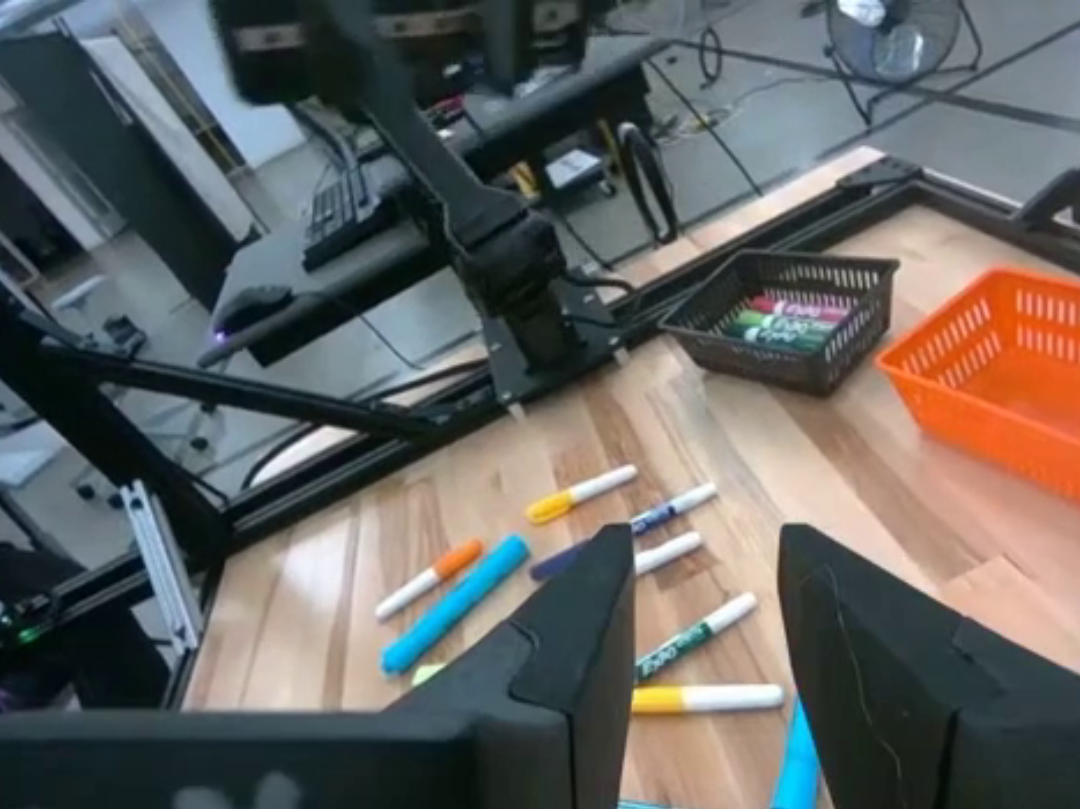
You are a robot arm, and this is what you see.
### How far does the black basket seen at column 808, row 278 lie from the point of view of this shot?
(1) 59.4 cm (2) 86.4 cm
1

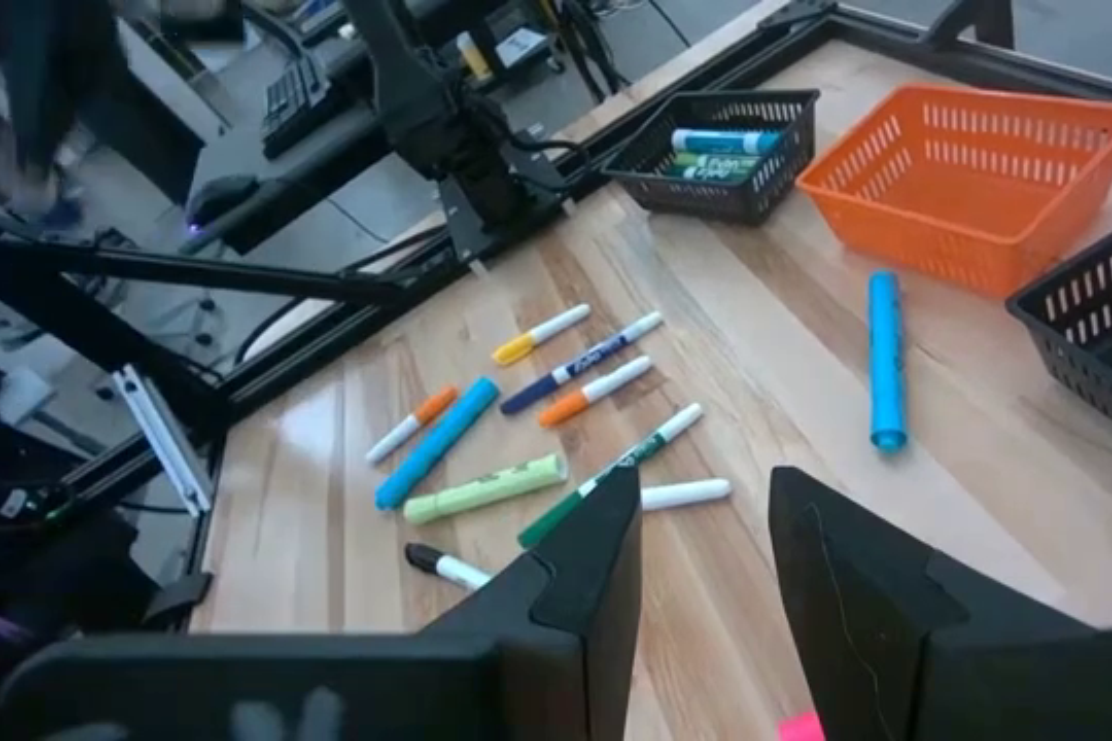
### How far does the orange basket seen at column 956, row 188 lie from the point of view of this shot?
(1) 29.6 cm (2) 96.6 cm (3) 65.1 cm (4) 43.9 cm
4

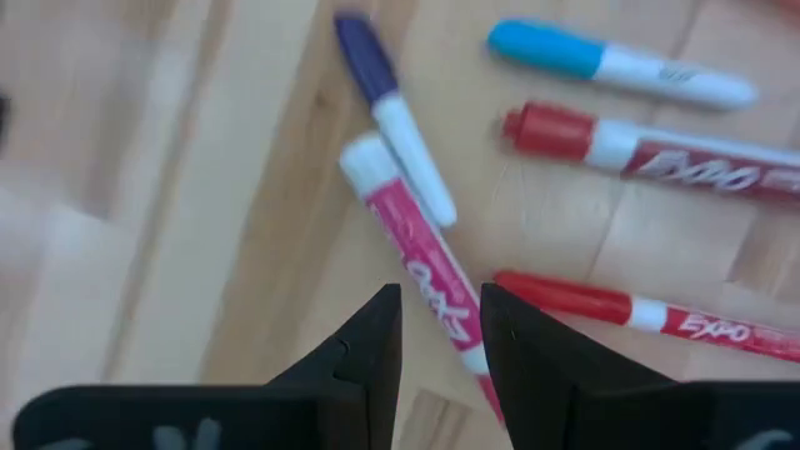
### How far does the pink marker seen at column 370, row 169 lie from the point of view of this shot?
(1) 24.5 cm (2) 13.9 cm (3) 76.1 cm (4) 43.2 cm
2

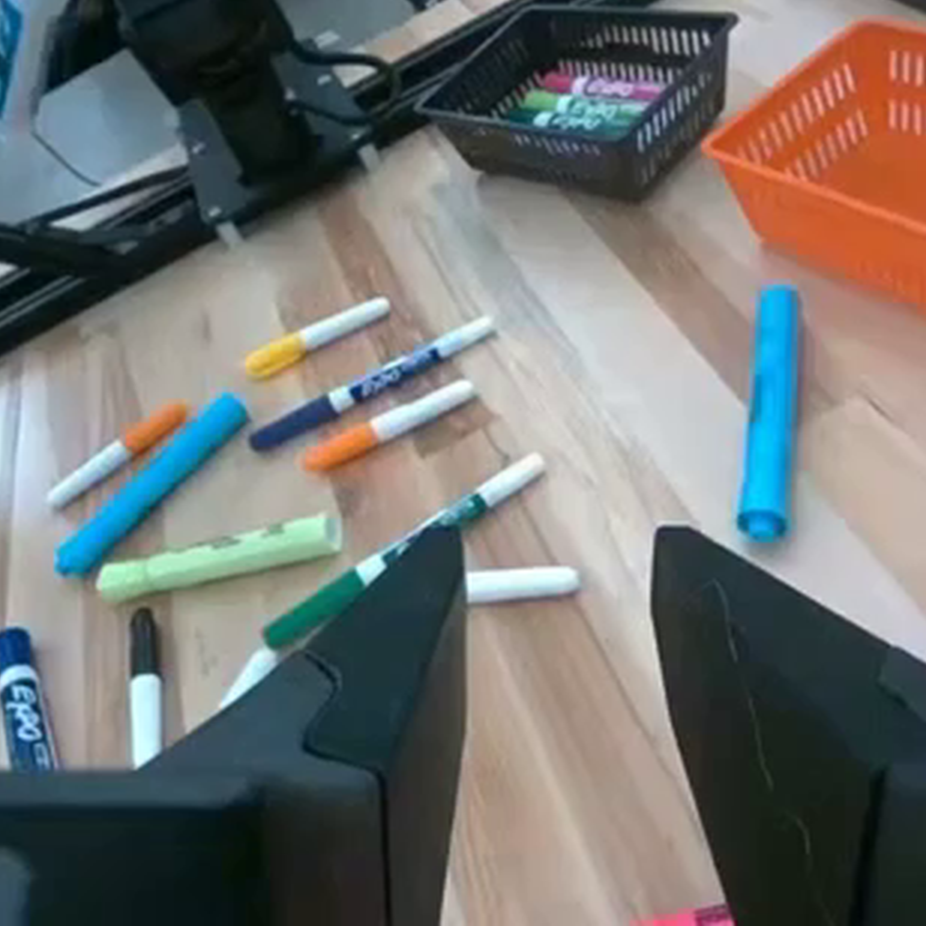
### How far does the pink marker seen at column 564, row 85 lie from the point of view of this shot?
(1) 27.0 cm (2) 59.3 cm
2

